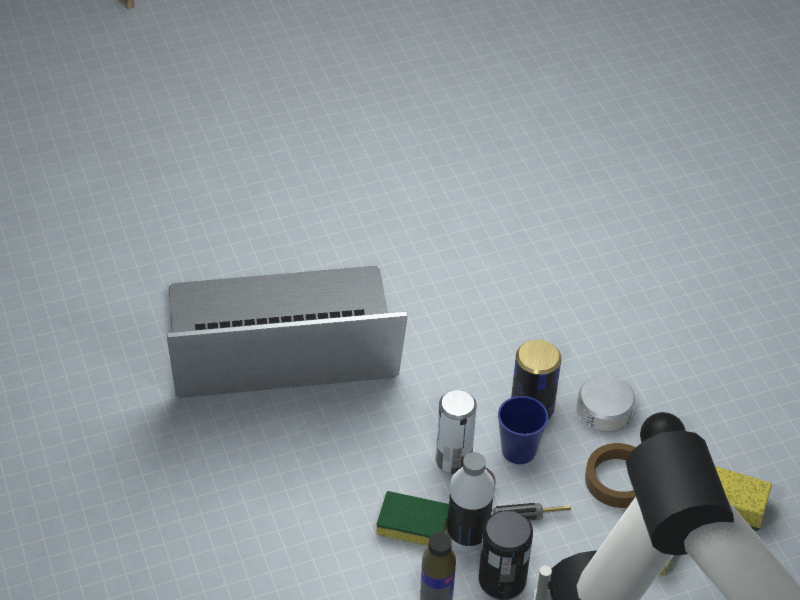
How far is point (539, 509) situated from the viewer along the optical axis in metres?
2.366

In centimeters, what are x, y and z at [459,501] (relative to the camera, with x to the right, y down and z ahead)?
(8.0, 27.1, 226.2)

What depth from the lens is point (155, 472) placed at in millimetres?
2422

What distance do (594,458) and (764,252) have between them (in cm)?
54.4

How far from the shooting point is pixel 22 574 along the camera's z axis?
7.550ft

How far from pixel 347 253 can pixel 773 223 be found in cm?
71.0

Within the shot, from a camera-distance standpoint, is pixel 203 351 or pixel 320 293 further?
pixel 320 293

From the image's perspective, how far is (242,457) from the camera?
244.3 centimetres

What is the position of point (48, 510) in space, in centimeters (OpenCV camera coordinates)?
(-49.6, 29.7, 237.3)

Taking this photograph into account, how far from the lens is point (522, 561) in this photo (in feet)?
7.318

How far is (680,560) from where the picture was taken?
92.10 inches

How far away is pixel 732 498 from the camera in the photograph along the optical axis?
7.751 ft

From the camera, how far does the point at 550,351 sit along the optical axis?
243.2 centimetres

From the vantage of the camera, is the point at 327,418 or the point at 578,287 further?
the point at 578,287

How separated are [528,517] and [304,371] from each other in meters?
0.398

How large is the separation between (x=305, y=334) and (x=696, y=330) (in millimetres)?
650

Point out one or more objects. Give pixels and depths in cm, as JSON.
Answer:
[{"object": "cup", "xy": [521, 428], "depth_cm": 246.3}]
